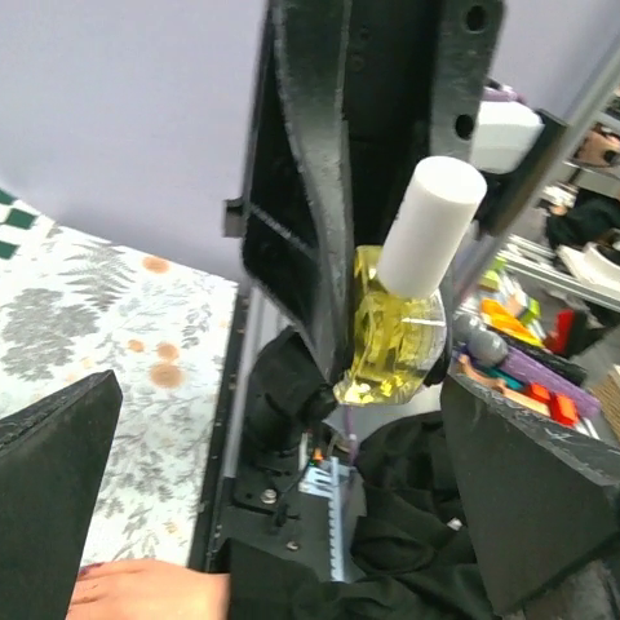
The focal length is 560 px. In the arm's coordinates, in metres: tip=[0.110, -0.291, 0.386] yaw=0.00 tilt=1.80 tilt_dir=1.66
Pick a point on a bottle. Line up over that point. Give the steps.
Bottle: at (399, 323)
Spot straight below the gripper: below the picture
Offset right in the picture ≈ 0.024 m
Offset up in the picture ≈ 0.003 m
Picture right, in the arm's axes = (cos(yaw), sin(yaw)) = (cos(0.00), sin(0.00)) = (1.000, 0.000)
Picture up, in the arm's axes = (-sin(yaw), cos(yaw)) = (0.000, 1.000)
Move = offset right · picture right + offset up · picture up = 0.024 · (1.000, 0.000) + 0.003 · (0.000, 1.000) = (0.024, 0.003) m
Goal = tip + move = (0.110, -0.291) + (0.024, 0.003) = (0.134, -0.288) m
Distance to move = √(0.024² + 0.003²) = 0.024 m
Lined up before moving (within 0.02 m)? 0.024 ≥ 0.02, so no
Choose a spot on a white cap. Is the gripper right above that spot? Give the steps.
White cap: at (446, 193)
Spot straight below the gripper: below the picture
Offset right in the picture ≈ 0.015 m
Offset up in the picture ≈ -0.002 m
Picture right, in the arm's axes = (cos(yaw), sin(yaw)) = (cos(0.00), sin(0.00)) = (1.000, 0.000)
Picture up, in the arm's axes = (-sin(yaw), cos(yaw)) = (0.000, 1.000)
Move = offset right · picture right + offset up · picture up = 0.015 · (1.000, 0.000) + (-0.002) · (0.000, 1.000) = (0.015, -0.002) m
Goal = tip + move = (0.110, -0.291) + (0.015, -0.002) = (0.125, -0.293) m
Distance to move = √(0.015² + (-0.002)²) = 0.015 m
Lined up (within 0.02 m)? 0.015 < 0.02, so yes
